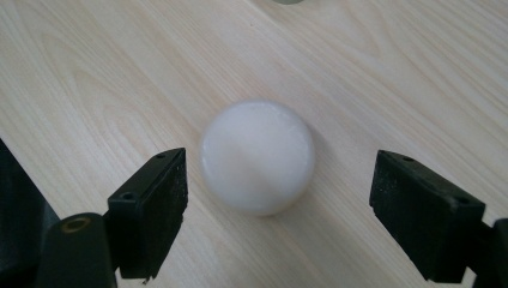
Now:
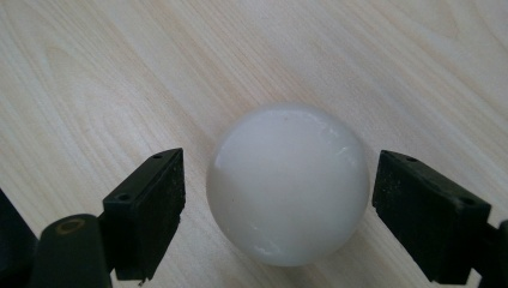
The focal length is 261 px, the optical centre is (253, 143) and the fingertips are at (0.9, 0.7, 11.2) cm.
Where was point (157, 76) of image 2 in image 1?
[159, 89]
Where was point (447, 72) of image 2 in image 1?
[374, 80]
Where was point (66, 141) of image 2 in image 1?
[87, 141]
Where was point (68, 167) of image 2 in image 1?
[88, 161]
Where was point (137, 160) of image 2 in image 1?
[144, 153]
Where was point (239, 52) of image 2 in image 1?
[221, 70]
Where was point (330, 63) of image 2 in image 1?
[289, 75]
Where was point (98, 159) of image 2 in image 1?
[113, 154]
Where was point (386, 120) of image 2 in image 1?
[333, 115]
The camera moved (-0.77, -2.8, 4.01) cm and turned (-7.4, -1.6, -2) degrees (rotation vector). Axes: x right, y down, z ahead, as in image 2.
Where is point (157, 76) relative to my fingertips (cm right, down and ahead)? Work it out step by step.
In image 1: (159, 89)
Lens distortion: small
Without the rotation = (159, 89) rotated by (7.4, 1.6, 2) degrees = (166, 50)
Disparity in y = 50 − 76 = -26 px
Pixels from centre = 50 − 143 = -93 px
Depth = (focal length × move down − pixels from centre × move ahead) / disparity = (261 × (-2.8) − (-93) × 4.01) / (-26) = (-730.8 − (-372.93)) / (-26) = -357.87 / (-26) = 13.8 cm
Right of the camera = (x − centre x) × depth / focal length = (157 − 253) × 13.8 / 261 = -5.1 cm
Down from the camera = (y − centre y) × depth / focal length = (76 − 143) × 13.8 / 261 = -3.5 cm
From the fingertips = (right, down, depth) − fingertips = (-5.1, -3.5, 13.8) − (0.9, 0.7, 11.2) = (-6.0, -4.2, 2.6) cm
Would closing now pinch that exact spot? no
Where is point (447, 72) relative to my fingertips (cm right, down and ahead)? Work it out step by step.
In image 1: (374, 80)
Lens distortion: small
Without the rotation = (374, 80) rotated by (7.4, 1.6, 2) degrees = (391, 47)
Disparity in x = 391 − 447 = -56 px
Pixels from centre = 391 − 253 = 138 px
Depth = (focal length × move right − pixels from centre × move ahead) / disparity = (261 × (-0.77) − 138 × 4.01) / (-56) = (-200.97 − 553.38) / (-56) = -754.35 / (-56) = 13.5 cm
Right of the camera = (x − centre x) × depth / focal length = (447 − 253) × 13.5 / 261 = 10.0 cm
Down from the camera = (y − centre y) × depth / focal length = (72 − 143) × 13.5 / 261 = -3.7 cm
From the fingertips = (right, down, depth) − fingertips = (10.0, -3.7, 13.5) − (0.9, 0.7, 11.2) = (9.1, -4.4, 2.3) cm
Would closing now pinch that exact spot? no
